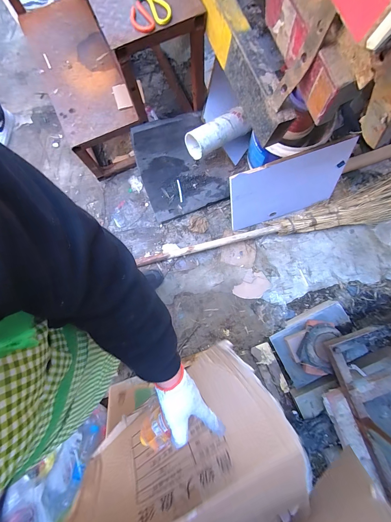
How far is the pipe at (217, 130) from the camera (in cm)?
111.8
